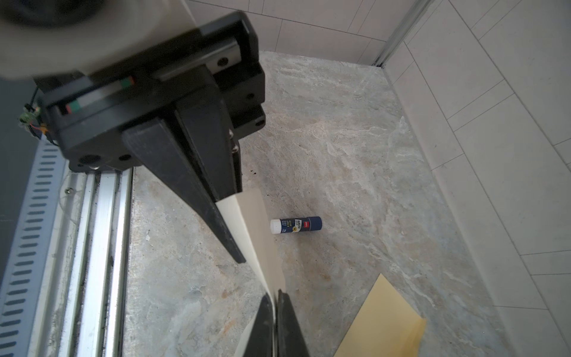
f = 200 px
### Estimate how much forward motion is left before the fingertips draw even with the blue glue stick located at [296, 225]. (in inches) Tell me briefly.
9.5 inches in the pointing direction.

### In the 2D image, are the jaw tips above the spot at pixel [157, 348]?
Yes.

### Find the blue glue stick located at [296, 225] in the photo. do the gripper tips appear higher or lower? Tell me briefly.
In the photo, the gripper tips appear lower than the blue glue stick located at [296, 225].

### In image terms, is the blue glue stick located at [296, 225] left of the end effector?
No

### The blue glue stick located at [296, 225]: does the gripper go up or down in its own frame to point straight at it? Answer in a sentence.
You'd move down.

